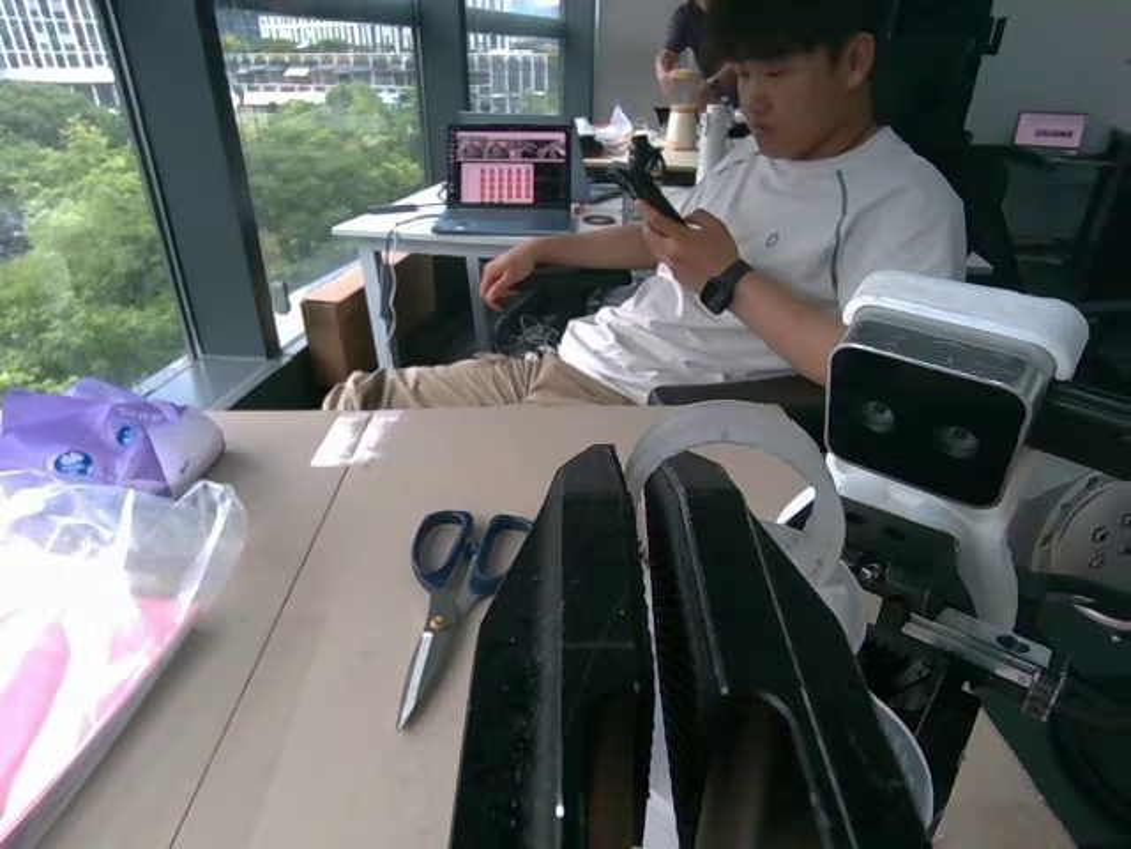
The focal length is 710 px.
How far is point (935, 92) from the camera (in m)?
0.935
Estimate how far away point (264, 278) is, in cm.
139.4
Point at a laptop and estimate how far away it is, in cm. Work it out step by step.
Location: (508, 168)
Opposite edges: (447, 179), (569, 179)
Span in pixels = 569 − 447 = 122 px
Physical span ≈ 25.1 cm
Distance from the camera = focal length × physical span ÷ span in pixels = 710 × 25.1 ÷ 122 = 146.1 cm
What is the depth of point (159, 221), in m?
1.301
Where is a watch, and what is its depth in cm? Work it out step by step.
Location: (716, 296)
Opposite edges: (708, 309), (740, 260)
Span in pixels = √((740 − 708)² + (309 − 260)²) = 59 px
Physical span ≈ 6.9 cm
Distance from the camera = focal length × physical span ÷ span in pixels = 710 × 6.9 ÷ 59 = 83.0 cm
